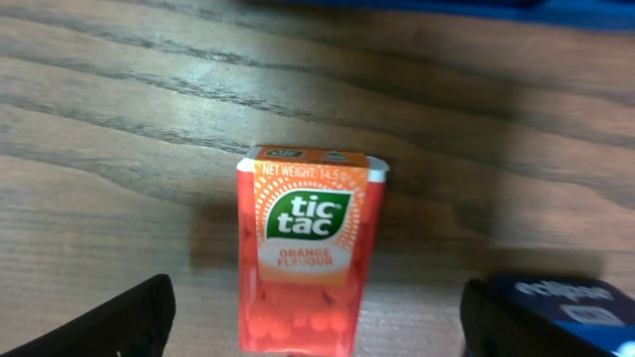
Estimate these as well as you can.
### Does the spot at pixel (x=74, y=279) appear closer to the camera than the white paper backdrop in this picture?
no white paper backdrop in view

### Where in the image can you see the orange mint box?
(x=309, y=252)

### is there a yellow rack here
nope

